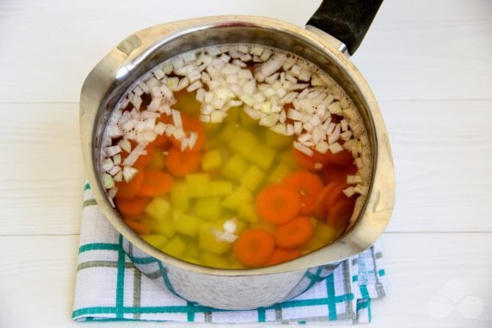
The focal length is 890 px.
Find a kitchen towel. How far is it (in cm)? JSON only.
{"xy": [155, 303], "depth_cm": 57.0}
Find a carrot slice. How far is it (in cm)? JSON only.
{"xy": [278, 204], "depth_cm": 55.2}
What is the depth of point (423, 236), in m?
0.605
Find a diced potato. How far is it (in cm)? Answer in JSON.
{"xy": [211, 239], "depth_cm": 54.0}
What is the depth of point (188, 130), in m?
0.579
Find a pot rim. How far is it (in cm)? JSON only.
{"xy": [178, 28], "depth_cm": 56.3}
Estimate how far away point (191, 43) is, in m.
0.583
